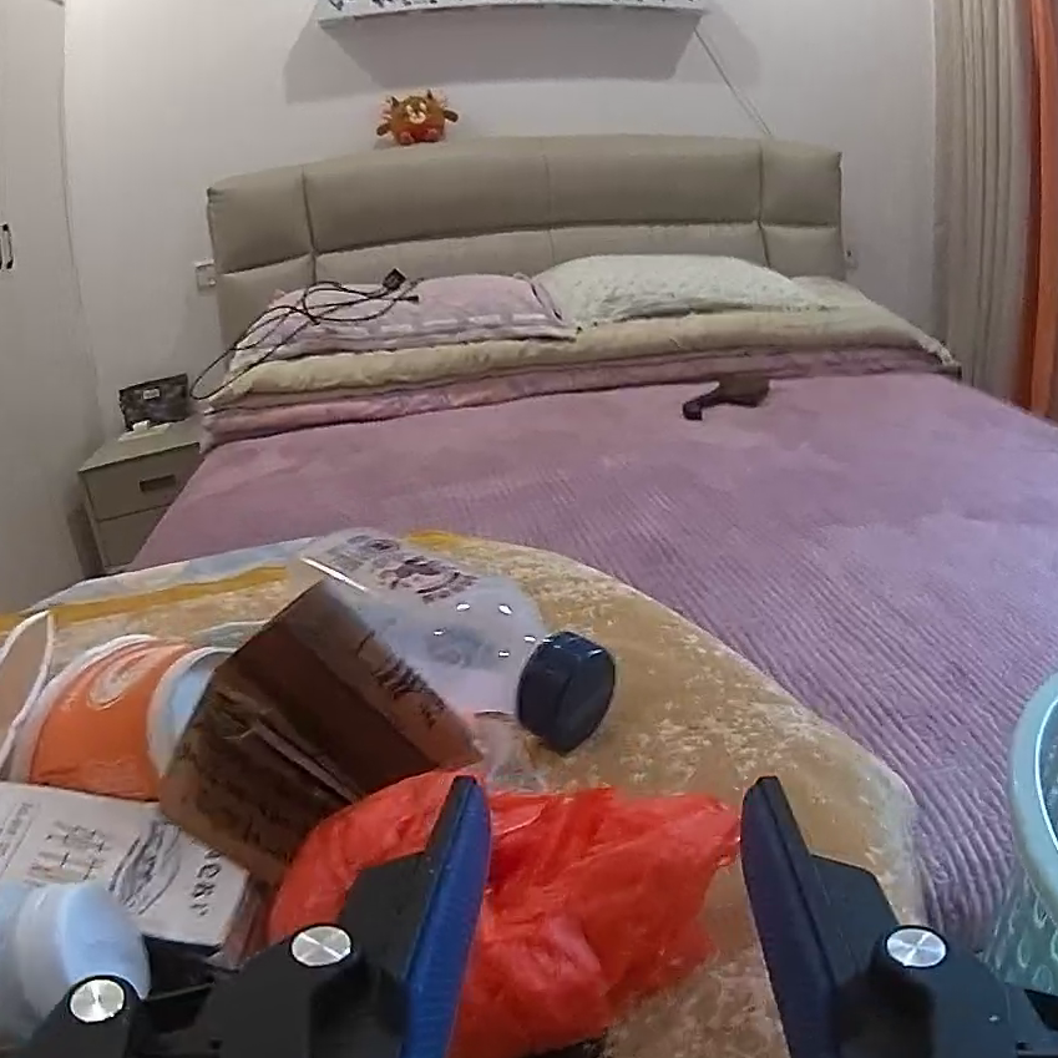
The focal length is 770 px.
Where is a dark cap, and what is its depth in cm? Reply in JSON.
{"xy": [560, 682], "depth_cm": 26.8}
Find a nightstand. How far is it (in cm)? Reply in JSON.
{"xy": [137, 482], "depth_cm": 181.0}
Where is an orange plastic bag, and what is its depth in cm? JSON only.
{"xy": [572, 917], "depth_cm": 16.8}
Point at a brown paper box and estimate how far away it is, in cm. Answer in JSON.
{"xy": [324, 730], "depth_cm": 19.9}
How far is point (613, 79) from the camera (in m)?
1.940
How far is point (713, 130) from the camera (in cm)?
208.5
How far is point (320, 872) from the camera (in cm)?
16.3
